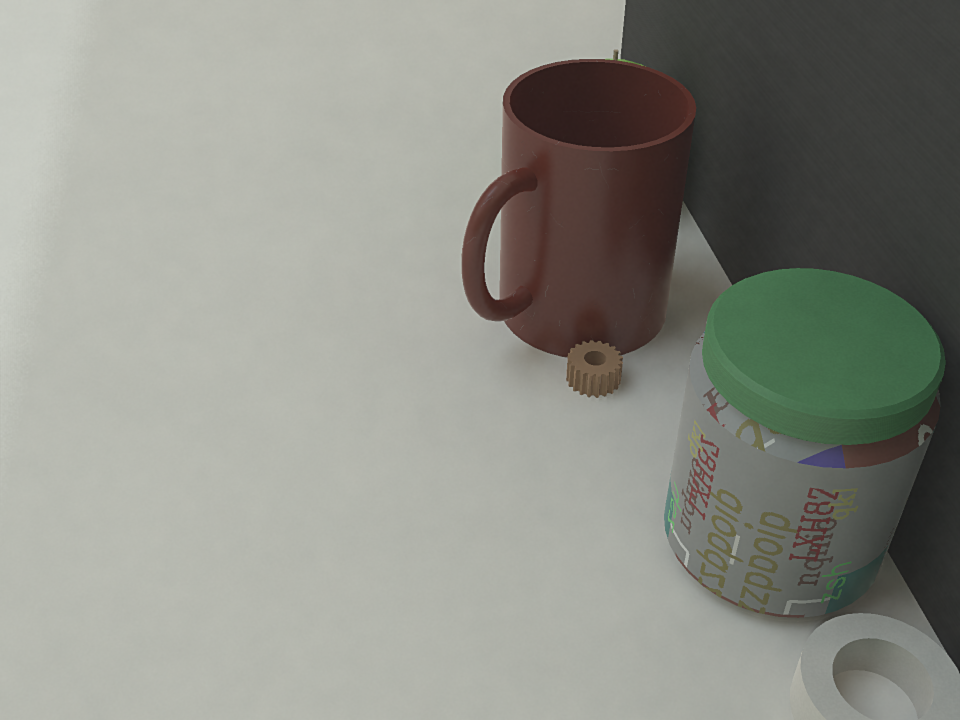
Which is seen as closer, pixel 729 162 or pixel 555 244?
pixel 555 244

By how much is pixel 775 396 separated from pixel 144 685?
0.766 ft

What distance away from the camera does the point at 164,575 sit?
0.41 metres

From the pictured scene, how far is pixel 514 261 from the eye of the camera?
0.49 meters

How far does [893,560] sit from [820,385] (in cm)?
11.7

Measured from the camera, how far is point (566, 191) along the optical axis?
17.59 inches

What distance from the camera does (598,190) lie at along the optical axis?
1.454ft

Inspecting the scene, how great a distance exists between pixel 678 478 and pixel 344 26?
504 millimetres

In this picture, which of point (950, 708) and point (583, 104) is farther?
point (583, 104)

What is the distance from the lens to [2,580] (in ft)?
1.34

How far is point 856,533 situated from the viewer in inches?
14.20

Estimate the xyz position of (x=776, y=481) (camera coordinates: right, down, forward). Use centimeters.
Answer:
(9.5, 3.9, 34.7)

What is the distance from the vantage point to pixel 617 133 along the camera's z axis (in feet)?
1.68

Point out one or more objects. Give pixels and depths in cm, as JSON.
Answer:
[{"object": "jar", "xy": [800, 439], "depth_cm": 33.9}]

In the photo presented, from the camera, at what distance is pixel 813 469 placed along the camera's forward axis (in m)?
0.34

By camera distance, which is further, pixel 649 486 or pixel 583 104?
pixel 583 104

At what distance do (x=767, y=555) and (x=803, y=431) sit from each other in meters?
0.06

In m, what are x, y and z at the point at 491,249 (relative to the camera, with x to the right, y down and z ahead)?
(0.006, -0.058, 0.569)
